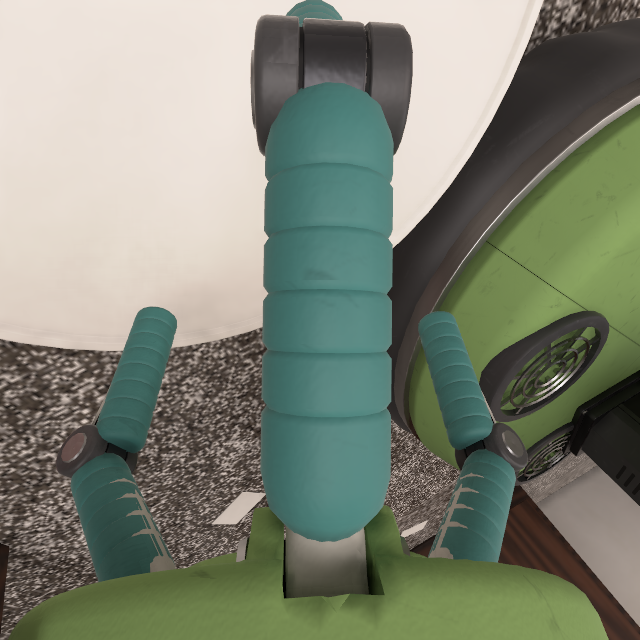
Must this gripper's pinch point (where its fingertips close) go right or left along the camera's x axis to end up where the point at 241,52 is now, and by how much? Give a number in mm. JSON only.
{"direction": "left", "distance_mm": 20}

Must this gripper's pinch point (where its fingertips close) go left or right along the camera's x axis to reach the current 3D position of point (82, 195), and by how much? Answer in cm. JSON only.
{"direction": "left", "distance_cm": 7.5}

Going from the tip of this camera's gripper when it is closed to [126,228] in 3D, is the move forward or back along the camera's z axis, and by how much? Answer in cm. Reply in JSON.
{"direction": "forward", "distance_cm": 2.4}

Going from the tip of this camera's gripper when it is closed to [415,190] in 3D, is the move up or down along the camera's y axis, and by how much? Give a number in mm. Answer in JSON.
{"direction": "up", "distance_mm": 42}

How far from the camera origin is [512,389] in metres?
0.38

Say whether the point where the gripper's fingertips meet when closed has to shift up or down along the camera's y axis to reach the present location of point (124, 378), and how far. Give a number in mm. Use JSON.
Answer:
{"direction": "down", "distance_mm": 37}

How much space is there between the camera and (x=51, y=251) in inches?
5.82

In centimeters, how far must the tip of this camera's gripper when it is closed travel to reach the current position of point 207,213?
5.6

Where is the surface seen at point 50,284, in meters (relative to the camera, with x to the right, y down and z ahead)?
(-0.100, -0.013, 0.155)

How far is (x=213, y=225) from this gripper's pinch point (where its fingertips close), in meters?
0.06

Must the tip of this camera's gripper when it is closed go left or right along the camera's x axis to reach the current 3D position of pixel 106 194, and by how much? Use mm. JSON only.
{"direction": "left", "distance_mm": 69}

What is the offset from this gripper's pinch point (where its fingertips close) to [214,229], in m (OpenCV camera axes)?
(-0.038, -0.017, 0.039)

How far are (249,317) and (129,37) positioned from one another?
0.12 meters

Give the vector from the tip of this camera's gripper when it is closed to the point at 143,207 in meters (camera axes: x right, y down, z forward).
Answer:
(-0.059, -0.021, 0.022)

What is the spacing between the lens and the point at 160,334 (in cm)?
13.6

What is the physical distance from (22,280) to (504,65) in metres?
0.21

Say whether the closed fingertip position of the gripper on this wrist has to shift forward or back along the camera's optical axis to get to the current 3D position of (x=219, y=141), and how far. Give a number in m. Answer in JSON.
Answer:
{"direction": "forward", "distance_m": 0.019}

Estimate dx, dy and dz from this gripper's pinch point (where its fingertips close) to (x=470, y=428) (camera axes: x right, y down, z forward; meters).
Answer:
(0.048, 0.051, -0.010)

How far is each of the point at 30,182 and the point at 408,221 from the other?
156 millimetres

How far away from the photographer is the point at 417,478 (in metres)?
1.10
